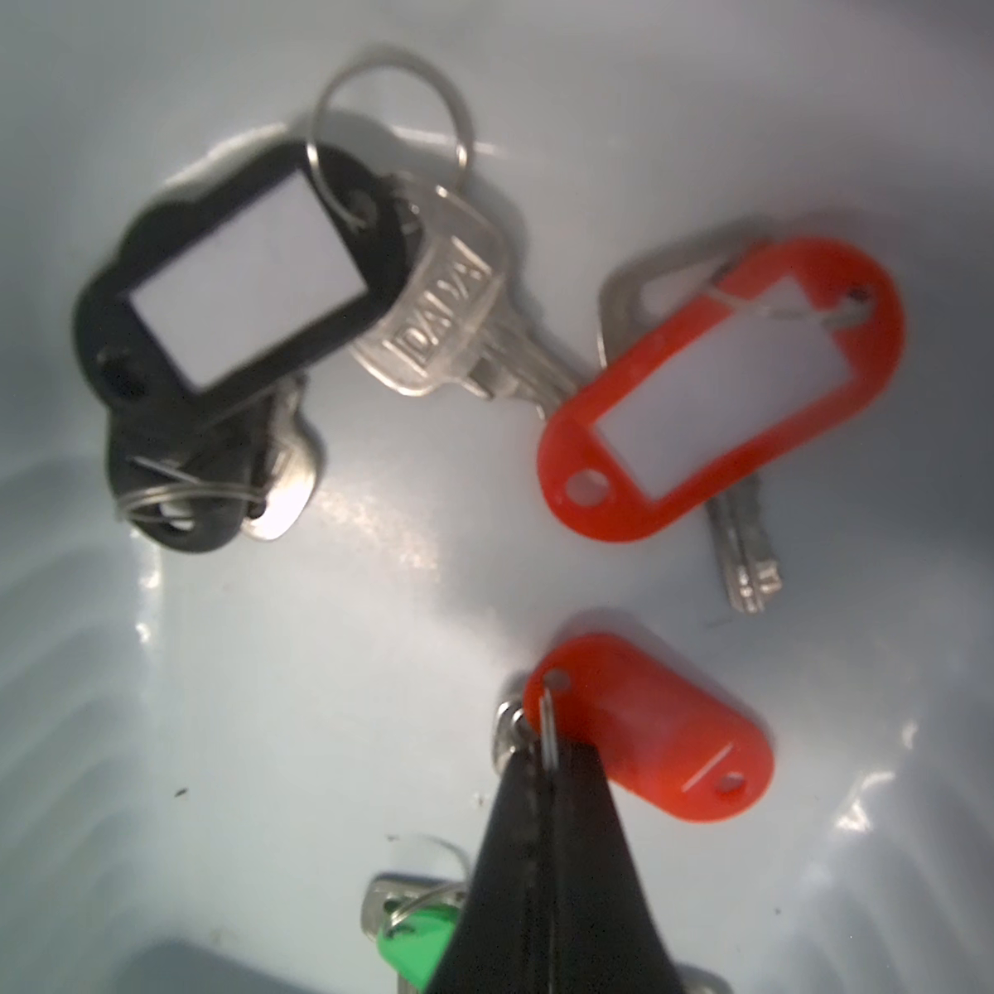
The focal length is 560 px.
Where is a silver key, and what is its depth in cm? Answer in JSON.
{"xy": [454, 333], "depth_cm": 7.3}
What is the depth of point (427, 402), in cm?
7.9
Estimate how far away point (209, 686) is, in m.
0.102
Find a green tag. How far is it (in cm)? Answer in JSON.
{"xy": [415, 943], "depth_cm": 11.8}
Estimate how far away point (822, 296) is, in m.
0.064
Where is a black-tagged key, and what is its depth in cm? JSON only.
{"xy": [238, 284], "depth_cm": 6.6}
